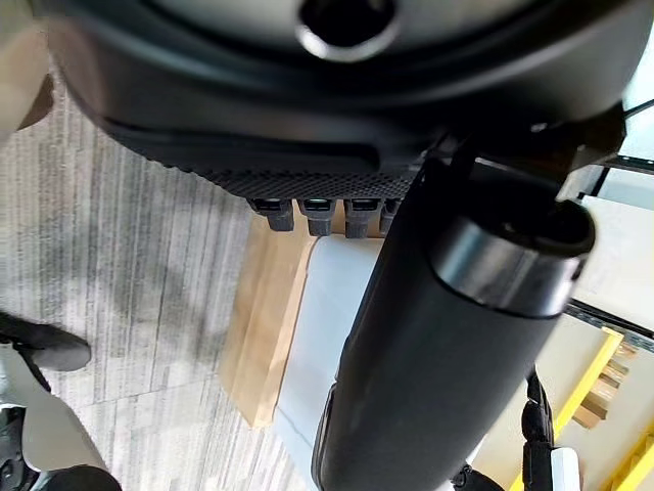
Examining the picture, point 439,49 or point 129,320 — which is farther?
point 129,320

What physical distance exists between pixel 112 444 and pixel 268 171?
0.782 m

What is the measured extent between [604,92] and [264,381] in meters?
0.603

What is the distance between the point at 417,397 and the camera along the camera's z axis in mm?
62

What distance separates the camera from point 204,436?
29.22 inches

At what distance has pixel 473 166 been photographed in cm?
5.2

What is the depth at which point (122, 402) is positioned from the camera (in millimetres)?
579

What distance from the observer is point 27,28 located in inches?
2.97

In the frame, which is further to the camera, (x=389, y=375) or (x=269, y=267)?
(x=269, y=267)

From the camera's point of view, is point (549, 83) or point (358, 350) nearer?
point (549, 83)

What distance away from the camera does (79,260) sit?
457 millimetres

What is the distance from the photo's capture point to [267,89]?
1.75 inches

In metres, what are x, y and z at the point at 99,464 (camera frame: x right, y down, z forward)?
(-0.243, 0.208, 0.310)

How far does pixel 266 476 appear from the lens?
979mm

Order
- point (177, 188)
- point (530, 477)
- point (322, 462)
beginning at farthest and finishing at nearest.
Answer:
point (177, 188)
point (530, 477)
point (322, 462)

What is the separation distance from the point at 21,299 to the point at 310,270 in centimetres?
40.7

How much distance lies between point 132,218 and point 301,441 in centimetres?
45.8

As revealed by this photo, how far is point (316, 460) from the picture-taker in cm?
9.4

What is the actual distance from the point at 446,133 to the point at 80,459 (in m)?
0.433

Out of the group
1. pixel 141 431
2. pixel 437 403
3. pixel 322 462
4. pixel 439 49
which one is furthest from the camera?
pixel 141 431

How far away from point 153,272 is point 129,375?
208mm

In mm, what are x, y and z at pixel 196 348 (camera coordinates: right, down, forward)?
(-293, 182, 631)

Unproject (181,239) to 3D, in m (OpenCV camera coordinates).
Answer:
(-0.273, -0.032, 0.530)
